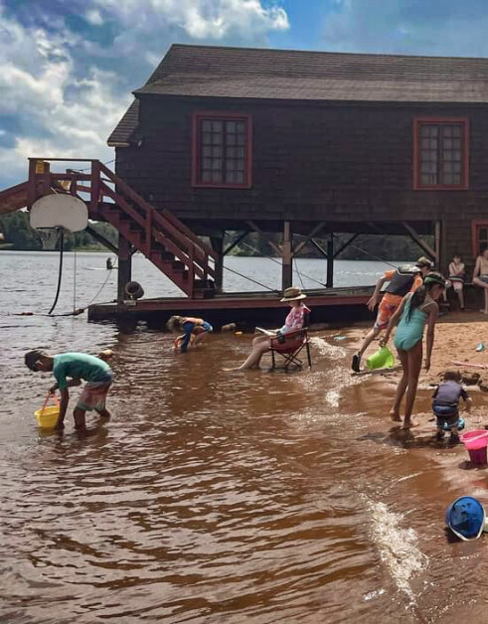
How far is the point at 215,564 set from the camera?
394 cm

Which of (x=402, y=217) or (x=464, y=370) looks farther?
(x=402, y=217)

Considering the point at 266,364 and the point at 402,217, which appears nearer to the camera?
the point at 266,364

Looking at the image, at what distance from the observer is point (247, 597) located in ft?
11.6

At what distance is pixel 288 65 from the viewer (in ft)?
71.9

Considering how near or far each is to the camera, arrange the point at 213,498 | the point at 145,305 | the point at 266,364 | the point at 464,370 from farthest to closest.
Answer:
the point at 145,305, the point at 266,364, the point at 464,370, the point at 213,498

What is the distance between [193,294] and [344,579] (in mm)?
13697

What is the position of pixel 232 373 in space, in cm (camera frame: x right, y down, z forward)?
(-21, 106, 1088)

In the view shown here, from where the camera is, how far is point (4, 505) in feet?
16.2

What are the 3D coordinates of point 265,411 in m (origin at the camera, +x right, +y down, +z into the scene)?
(0.28, 1.26, 7.96)

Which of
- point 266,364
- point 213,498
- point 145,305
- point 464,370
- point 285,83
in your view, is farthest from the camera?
point 285,83

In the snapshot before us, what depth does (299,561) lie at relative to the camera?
12.8 ft

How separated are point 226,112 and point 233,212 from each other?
293cm

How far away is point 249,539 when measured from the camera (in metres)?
4.28

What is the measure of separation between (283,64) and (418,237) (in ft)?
26.1

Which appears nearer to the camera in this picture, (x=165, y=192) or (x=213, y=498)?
(x=213, y=498)

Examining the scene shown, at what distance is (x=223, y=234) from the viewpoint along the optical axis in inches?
997

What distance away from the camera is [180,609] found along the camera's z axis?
345cm

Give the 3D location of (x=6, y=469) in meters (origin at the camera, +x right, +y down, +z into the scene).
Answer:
(-2.19, 1.45, 5.81)

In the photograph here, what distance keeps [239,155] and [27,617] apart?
16.7 meters

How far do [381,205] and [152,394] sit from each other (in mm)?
12092

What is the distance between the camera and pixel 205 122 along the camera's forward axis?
18.7 meters

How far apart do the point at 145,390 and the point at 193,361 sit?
283 centimetres
